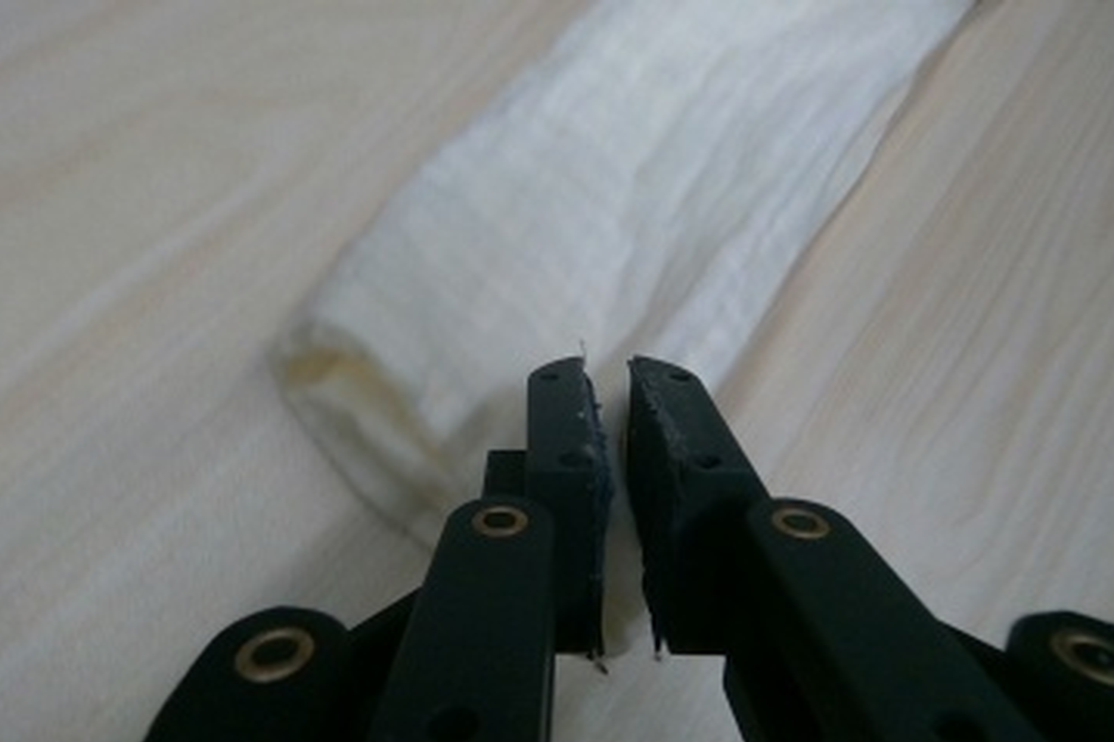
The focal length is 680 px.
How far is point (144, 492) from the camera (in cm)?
11.7
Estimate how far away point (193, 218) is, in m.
0.139
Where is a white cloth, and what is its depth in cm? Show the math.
Location: (600, 225)
Edge pixels: (510, 95), (752, 336)
Span in pixels = √((752 - 510)² + (336 - 95)²) = 342 px
True span ≈ 8.2 cm
Distance = focal length × true span / span in pixels = 680 × 8.2 / 342 = 16.3 cm
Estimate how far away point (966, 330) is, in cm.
15.7
